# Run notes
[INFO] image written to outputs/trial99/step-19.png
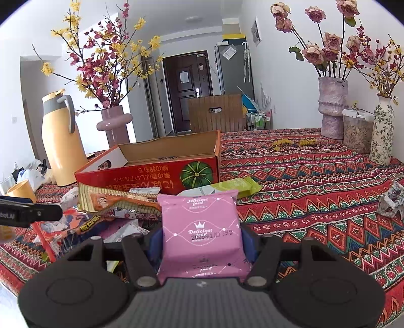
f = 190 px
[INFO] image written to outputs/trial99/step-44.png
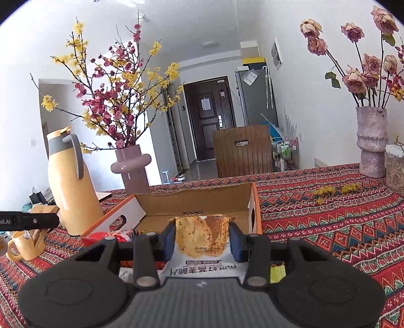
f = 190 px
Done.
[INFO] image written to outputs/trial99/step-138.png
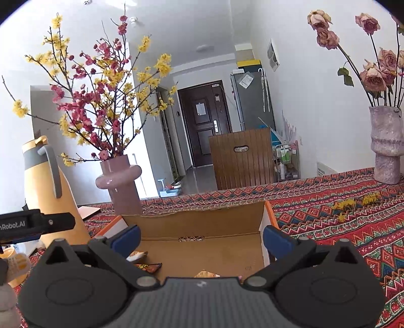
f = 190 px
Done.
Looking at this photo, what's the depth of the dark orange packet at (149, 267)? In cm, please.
The dark orange packet at (149, 267) sits about 30.6 centimeters away.
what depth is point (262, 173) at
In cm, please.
It's about 113.1 centimeters away.
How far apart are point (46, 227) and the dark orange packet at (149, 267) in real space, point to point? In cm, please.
22.0 centimeters or so.
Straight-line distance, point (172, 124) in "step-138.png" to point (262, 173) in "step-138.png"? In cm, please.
They're about 320.1 centimeters apart.
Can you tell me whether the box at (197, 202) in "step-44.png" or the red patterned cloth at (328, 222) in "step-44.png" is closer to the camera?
That would be the red patterned cloth.
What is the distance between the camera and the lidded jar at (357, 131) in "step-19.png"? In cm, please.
I'd estimate 40.9 centimeters.
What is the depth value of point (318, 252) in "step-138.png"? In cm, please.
Somewhere near 7.2 centimeters.
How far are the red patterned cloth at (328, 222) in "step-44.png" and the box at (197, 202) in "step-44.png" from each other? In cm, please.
I get 31.3 centimeters.
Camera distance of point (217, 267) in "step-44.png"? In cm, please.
Looks like 10.4 centimeters.
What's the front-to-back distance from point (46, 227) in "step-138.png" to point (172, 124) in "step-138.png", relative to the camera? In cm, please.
It's 379.9 centimeters deeper.
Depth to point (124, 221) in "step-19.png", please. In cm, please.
It's about 25.8 centimeters away.
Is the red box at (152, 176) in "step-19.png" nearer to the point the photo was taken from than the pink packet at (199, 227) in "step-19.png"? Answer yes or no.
No.
